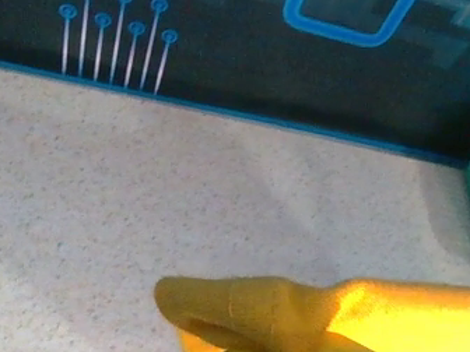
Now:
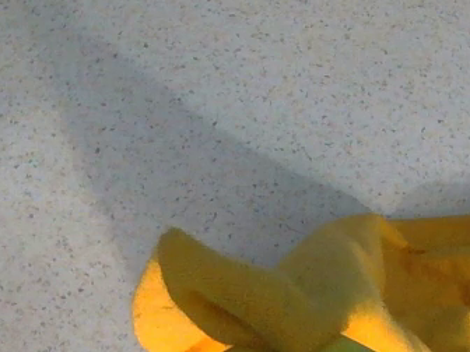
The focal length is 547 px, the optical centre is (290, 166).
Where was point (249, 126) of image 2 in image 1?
[90, 246]
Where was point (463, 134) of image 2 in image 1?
[265, 249]
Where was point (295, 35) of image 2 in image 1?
[131, 170]
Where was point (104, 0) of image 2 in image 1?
out of view
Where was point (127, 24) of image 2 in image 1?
out of view
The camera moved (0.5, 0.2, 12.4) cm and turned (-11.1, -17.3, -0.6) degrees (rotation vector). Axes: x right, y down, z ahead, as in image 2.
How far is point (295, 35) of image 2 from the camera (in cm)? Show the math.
Same point in image 1: (131, 170)
Lens distortion: small
Without the rotation = (131, 170) rotated by (11.1, 17.3, 0.6) degrees = (300, 63)
Disparity in y = 63 - 35 = 28 px
Pixels from centre = 63 - 166 = -103 px
Depth = (focal length * move down - pixels from centre * move ahead) / disparity = (547 * 0.2 - (-103) * 12.4) / 28 = (109.4 - (-1277.2)) / 28 = 1386.6 / 28 = 49.5 cm
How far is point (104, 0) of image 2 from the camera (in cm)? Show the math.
Same point in image 1: out of view, so can't triangulate
Depth ~ 48.7 cm
